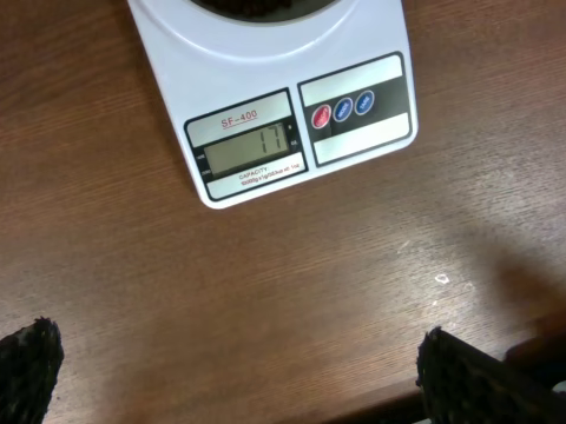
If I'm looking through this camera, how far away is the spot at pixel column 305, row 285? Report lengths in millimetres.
297 millimetres
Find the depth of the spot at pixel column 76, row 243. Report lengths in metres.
0.256 metres
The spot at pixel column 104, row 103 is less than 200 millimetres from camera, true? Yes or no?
no
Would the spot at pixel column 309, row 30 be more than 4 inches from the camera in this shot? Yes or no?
yes
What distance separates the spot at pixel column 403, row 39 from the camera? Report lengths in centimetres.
24.0 centimetres
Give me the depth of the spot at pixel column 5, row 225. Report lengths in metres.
0.244 metres
